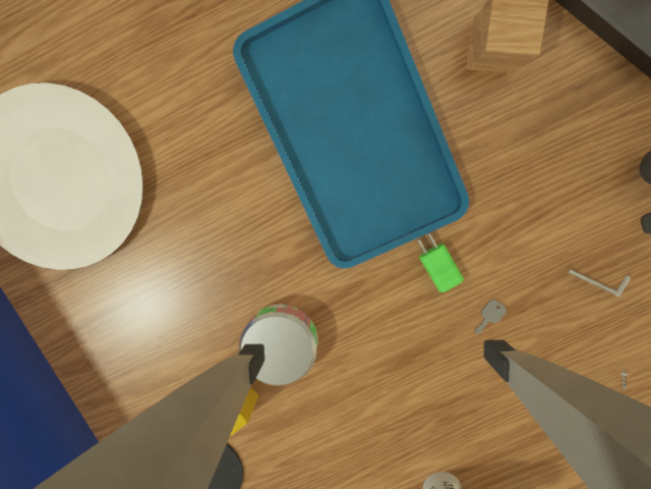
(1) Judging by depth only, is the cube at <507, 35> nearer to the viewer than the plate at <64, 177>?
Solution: Yes
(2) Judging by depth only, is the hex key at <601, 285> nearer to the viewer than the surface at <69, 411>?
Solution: Yes
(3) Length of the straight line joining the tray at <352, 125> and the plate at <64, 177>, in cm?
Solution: Approximately 32.1cm
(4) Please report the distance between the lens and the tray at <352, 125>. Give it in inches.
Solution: Approximately 14.6in
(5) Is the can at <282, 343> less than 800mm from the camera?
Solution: Yes
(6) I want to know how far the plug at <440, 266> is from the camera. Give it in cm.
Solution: Approximately 37.6cm
